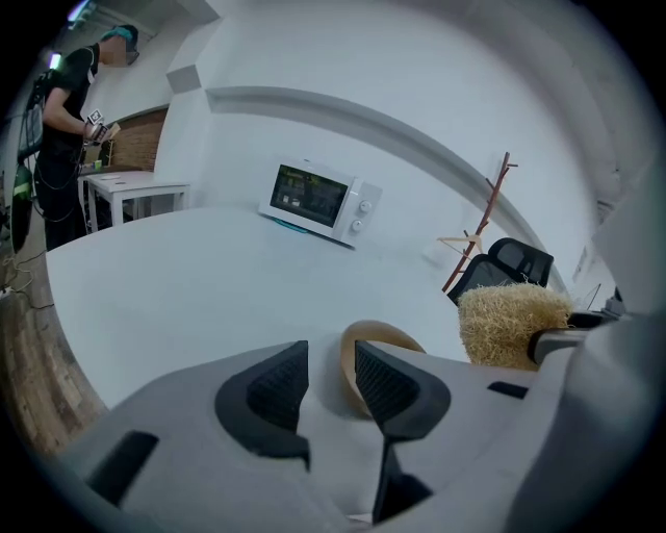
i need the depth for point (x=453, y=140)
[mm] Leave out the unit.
651
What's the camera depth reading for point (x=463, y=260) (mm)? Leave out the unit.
824
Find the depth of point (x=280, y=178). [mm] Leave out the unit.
522
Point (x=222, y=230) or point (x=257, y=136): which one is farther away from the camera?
point (x=257, y=136)
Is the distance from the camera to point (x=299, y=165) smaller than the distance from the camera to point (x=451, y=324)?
no
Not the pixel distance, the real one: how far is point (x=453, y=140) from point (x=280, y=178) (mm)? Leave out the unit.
1021
